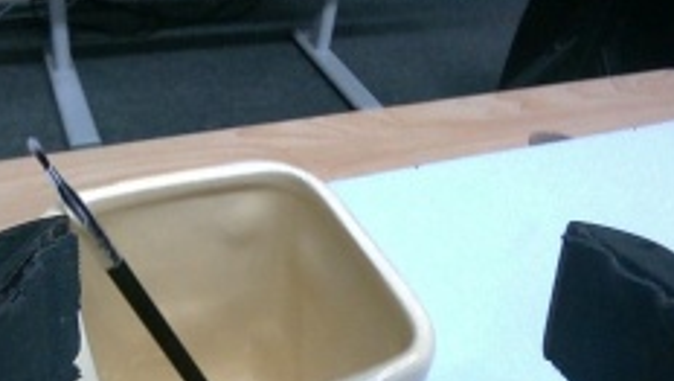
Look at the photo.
**Question:** what depth is the point at <518, 103> at
A. 0.5m B. 1.0m
**Answer:** A.

**Question:** Range to the point at <553, 1>?
A. 0.8m B. 1.5m C. 2.8m D. 5.1m
**Answer:** B.

**Question:** If I drew a straight line from the point at <533, 129> to the point at <56, 68>, how long would it be?
A. 1.4m B. 0.8m
**Answer:** A.

**Question:** Quick check: how far is the point at <579, 289> from the point at <254, 50>?
A. 2.7m B. 1.9m C. 3.7m
**Answer:** B.

